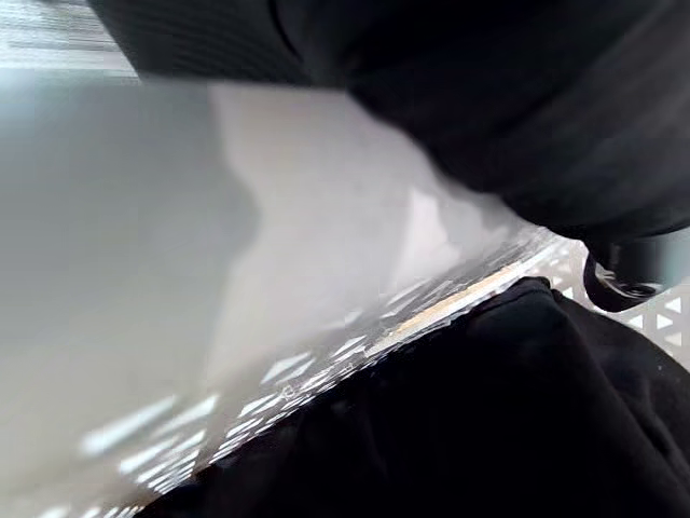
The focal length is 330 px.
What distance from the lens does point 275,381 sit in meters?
0.073

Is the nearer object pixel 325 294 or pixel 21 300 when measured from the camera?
pixel 21 300

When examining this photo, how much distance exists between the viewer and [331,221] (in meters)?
0.067

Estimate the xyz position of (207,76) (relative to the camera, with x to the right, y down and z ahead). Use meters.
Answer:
(-0.029, -0.038, 0.065)

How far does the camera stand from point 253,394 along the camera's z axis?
0.237 ft

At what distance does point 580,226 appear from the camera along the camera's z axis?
0.071 m

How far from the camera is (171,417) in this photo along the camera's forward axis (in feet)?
0.202

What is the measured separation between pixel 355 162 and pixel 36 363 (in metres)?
0.058

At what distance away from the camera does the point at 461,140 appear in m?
0.049

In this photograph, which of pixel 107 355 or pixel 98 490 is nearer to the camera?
pixel 107 355

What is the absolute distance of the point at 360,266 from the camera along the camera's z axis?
7.4 centimetres

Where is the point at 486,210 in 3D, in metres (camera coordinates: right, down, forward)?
(0.029, -0.013, 0.071)

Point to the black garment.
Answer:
(485, 421)

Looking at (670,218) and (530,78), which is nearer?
(530,78)

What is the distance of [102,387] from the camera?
0.047 meters

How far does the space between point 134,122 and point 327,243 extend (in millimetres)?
39

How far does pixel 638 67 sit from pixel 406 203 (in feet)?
0.139

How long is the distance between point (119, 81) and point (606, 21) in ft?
0.172
